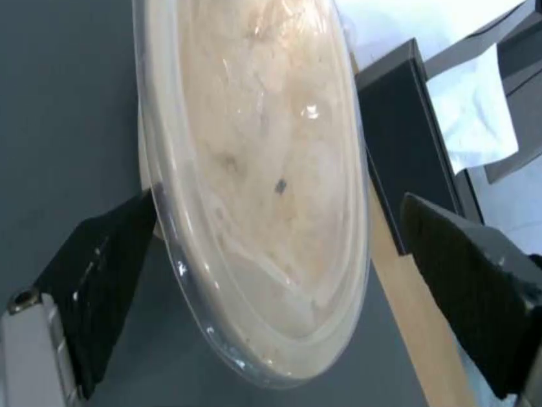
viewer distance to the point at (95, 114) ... 13 cm
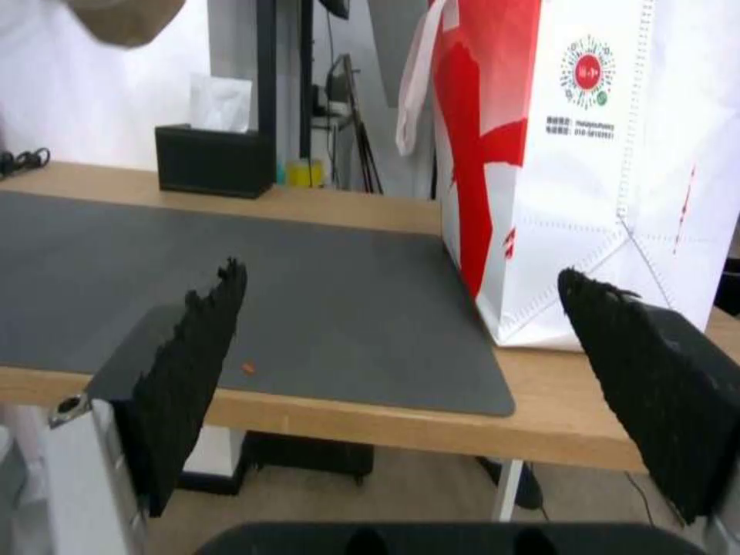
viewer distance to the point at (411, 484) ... 133 cm
